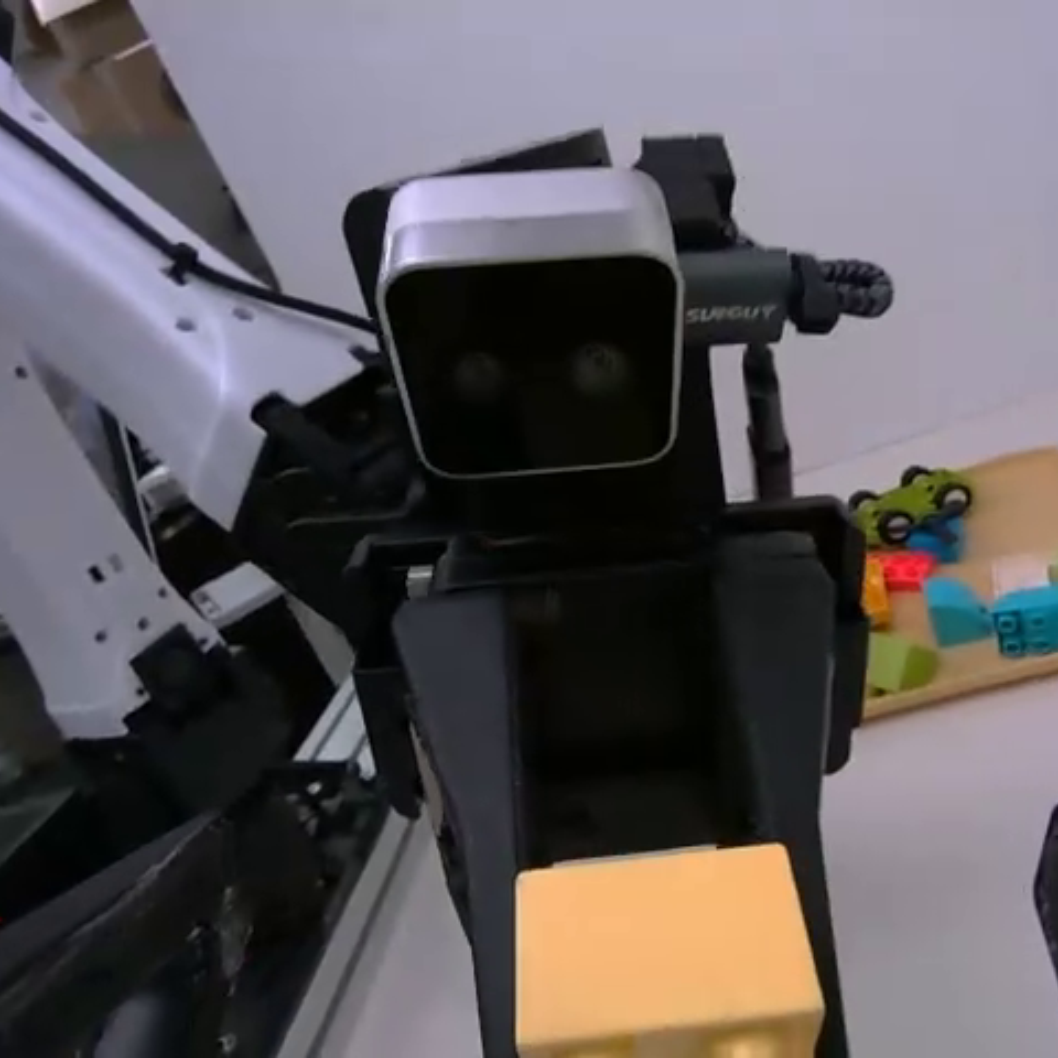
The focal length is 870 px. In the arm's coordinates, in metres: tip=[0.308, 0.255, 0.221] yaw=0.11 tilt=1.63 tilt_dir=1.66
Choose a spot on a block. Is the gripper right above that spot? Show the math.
Block: at (668, 937)
Spot straight below the gripper: (653, 871)
Gap right in the image ≈ 0.000 m
Gap up in the image ≈ -0.006 m
Image right, in the arm's axes = (cos(yaw), sin(yaw)) = (cos(0.11), sin(0.11)) = (0.994, 0.110)
Image up, in the arm's axes = (-sin(yaw), cos(yaw)) = (-0.110, 0.994)
Move = gap right * image right + gap up * image up = 0.000 * (0.994, 0.110) + (-0.006) * (-0.110, 0.994) = (0.001, -0.006) m
New position = tip + move = (0.308, 0.255) + (0.001, -0.006) = (0.309, 0.249) m
Length of the move = sqrt(0.001^2 + (-0.006)^2) = 0.006 m
Lined up (within 0.02 m)? 0.006 < 0.02, so yes
